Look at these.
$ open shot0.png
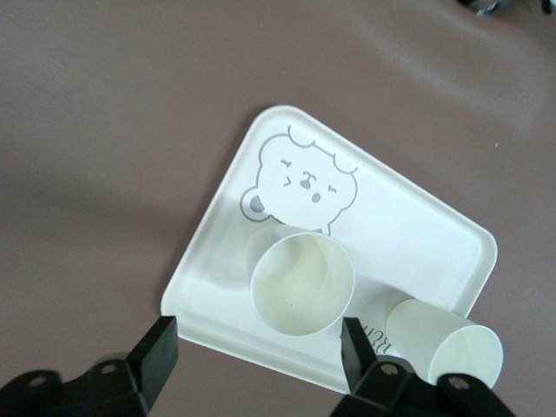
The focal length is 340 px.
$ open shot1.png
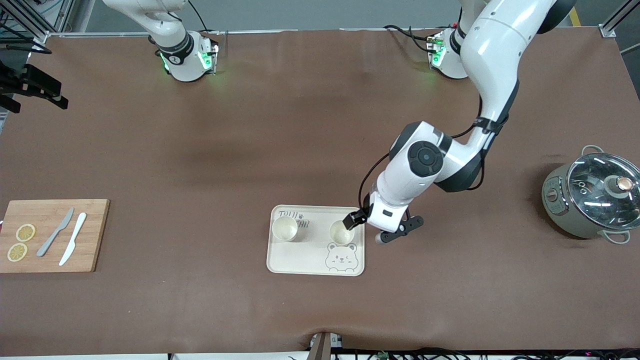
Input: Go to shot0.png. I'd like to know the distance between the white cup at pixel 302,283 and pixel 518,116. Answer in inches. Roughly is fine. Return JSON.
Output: {"result_in": 12}
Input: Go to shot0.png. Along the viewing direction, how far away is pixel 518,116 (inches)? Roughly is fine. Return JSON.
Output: {"result_in": 14}
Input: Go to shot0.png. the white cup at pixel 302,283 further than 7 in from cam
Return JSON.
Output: {"result": true}
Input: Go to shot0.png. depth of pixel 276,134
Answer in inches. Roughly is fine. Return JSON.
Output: {"result_in": 12}
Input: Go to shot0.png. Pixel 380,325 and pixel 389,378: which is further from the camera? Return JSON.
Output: {"result": "pixel 380,325"}
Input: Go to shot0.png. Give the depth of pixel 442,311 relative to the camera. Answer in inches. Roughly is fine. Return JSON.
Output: {"result_in": 13}
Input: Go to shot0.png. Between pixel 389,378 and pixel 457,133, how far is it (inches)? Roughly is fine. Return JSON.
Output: {"result_in": 12}
